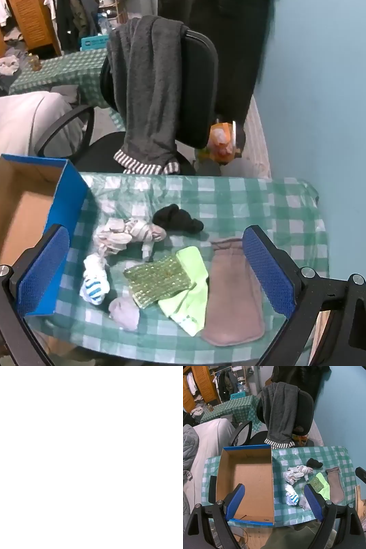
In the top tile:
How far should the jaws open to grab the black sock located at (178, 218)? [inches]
1.9

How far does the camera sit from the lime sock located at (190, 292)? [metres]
0.323

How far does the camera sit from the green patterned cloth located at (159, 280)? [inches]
13.4

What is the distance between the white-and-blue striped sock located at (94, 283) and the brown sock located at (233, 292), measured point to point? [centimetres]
23.6

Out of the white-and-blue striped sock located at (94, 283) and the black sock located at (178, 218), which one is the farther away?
black sock

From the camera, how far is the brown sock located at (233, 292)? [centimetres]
29.1

